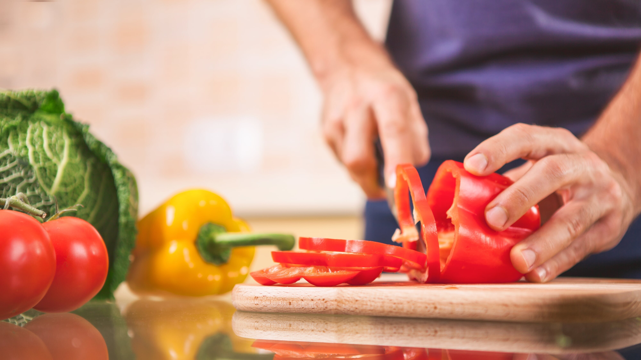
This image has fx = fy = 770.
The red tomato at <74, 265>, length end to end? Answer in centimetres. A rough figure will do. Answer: 6
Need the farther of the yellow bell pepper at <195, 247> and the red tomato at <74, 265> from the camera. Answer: yellow bell pepper
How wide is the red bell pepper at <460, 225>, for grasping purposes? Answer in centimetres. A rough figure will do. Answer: 9
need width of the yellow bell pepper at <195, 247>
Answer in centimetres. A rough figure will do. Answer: 9
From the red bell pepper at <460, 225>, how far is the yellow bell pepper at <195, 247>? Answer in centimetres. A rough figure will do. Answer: 23
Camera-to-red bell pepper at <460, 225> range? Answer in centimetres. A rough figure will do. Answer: 50
